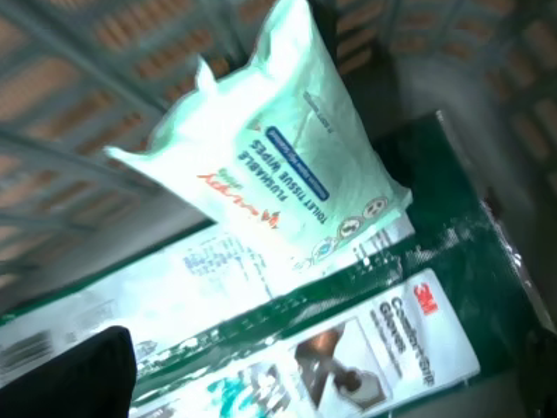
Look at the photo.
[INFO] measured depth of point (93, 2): 4in
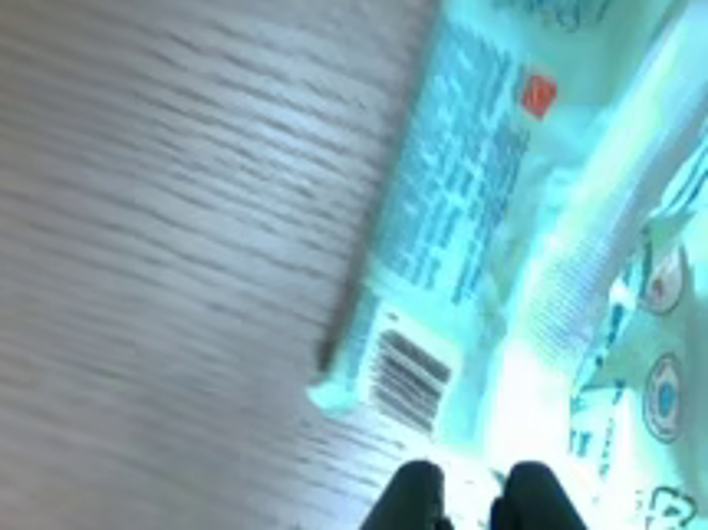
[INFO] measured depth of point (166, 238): 8in
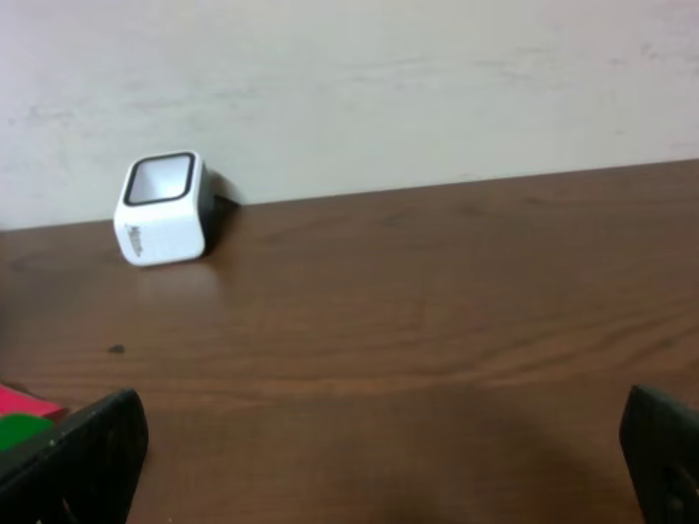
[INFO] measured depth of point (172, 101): 22in
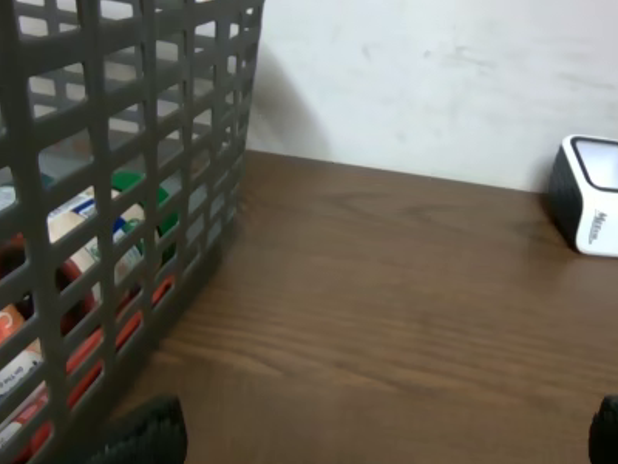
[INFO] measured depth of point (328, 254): 17in
